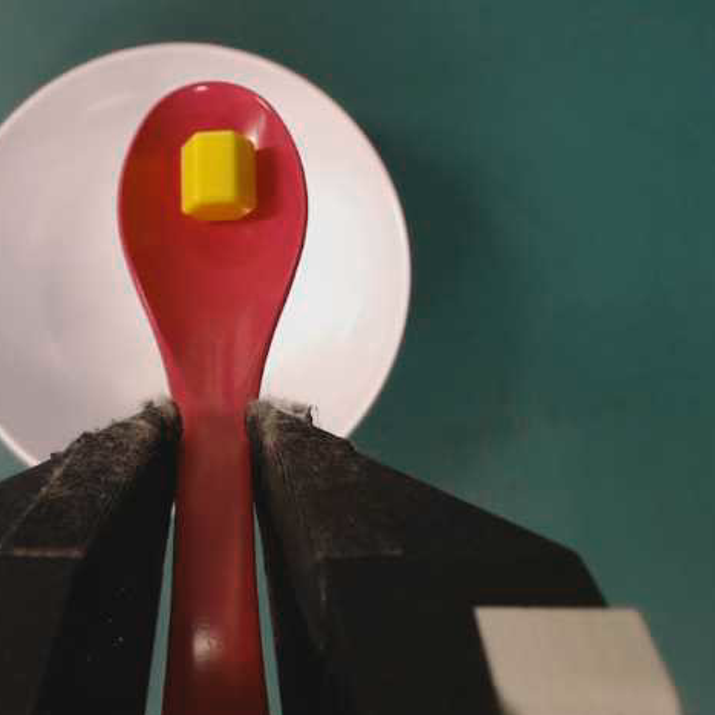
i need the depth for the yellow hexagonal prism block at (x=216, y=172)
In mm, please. The camera is 153 millimetres from the yellow hexagonal prism block at (x=216, y=172).
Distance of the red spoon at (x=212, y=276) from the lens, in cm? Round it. 16 centimetres.
